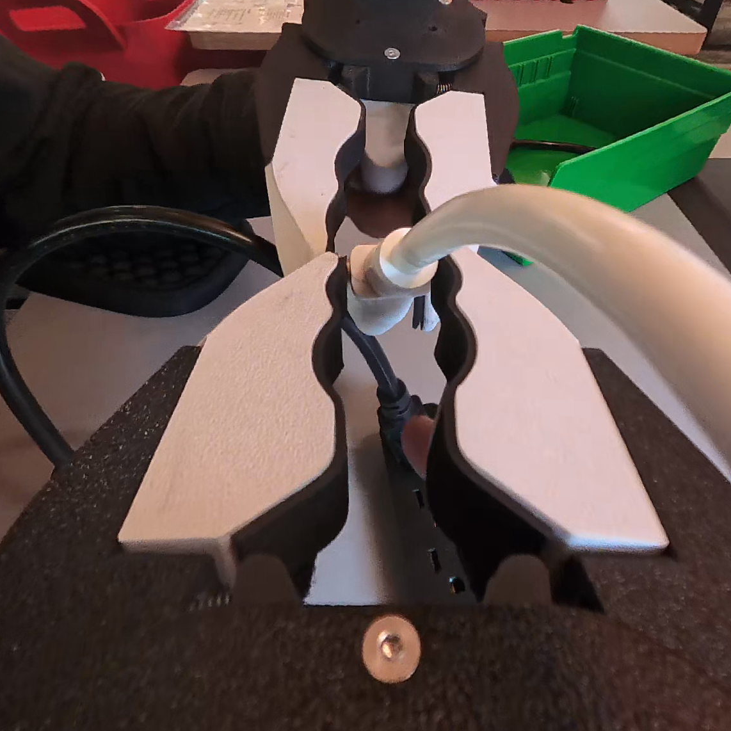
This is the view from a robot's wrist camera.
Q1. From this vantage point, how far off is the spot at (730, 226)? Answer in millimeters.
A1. 442 millimeters

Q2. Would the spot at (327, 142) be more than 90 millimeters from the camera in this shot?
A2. Yes

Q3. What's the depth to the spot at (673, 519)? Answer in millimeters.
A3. 66 millimeters

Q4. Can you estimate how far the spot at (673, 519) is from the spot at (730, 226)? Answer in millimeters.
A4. 505 millimeters

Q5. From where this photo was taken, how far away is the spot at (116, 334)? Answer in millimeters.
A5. 377 millimeters

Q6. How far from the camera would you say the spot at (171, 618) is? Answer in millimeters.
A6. 58 millimeters

